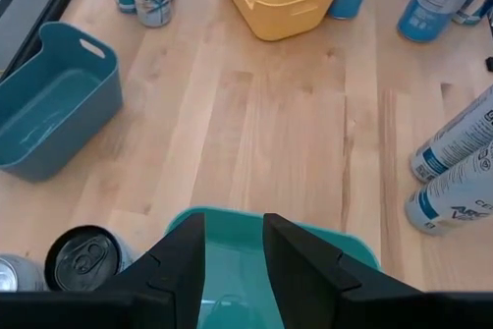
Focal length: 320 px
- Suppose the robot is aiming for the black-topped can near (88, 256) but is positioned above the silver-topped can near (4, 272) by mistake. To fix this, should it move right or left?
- right
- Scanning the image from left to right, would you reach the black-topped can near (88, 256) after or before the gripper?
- before
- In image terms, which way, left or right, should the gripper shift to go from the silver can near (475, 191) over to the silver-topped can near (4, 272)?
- left
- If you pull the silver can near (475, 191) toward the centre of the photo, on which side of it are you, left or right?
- left
